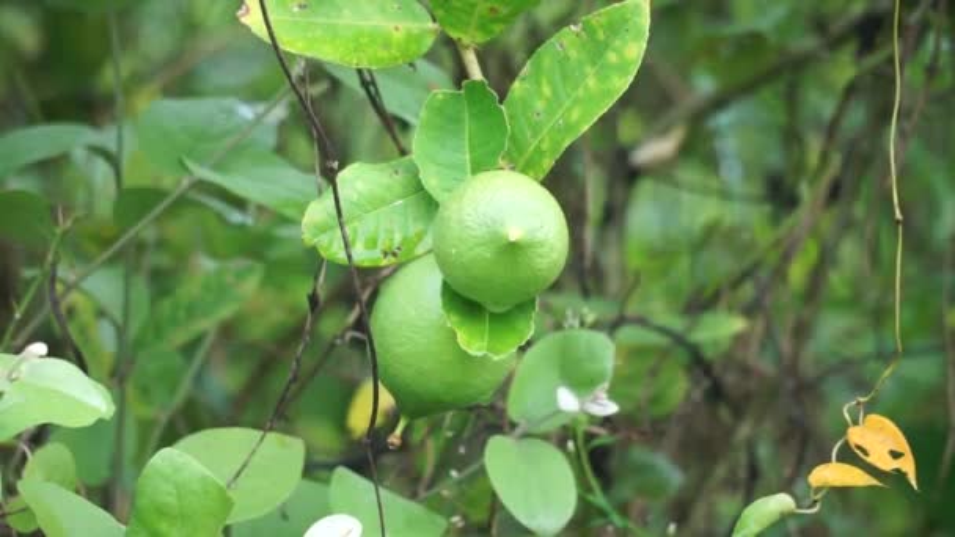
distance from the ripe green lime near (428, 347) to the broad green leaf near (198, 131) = 263 mm.
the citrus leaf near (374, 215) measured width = 38 mm.
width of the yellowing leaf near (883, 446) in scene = 17 mm.
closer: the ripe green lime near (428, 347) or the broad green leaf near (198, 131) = The ripe green lime.
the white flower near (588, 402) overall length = 25 mm.
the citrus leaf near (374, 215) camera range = 774 mm.
